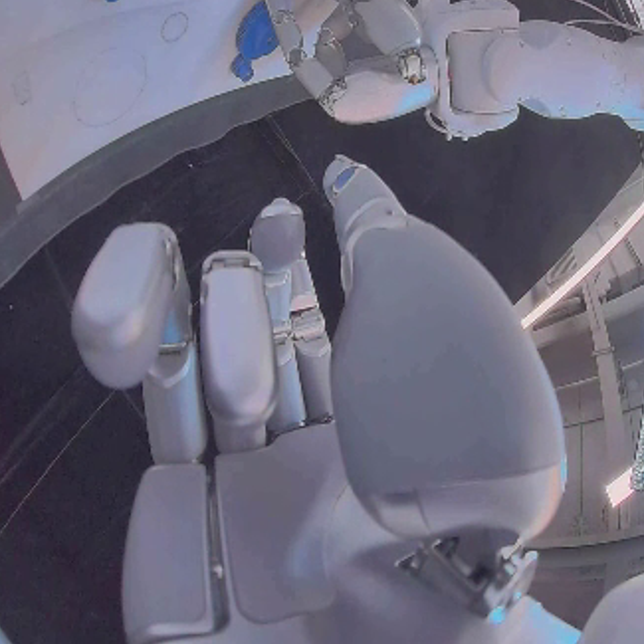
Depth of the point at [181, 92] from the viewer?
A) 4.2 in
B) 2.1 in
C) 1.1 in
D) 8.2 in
D)
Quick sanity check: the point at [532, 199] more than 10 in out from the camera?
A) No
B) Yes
B)
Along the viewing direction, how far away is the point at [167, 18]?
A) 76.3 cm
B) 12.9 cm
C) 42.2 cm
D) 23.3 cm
B)
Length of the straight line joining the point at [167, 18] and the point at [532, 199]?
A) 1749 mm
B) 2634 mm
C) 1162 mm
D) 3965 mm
C)
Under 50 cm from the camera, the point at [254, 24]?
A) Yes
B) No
A)
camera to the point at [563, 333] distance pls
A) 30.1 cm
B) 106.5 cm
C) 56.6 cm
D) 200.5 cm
D)
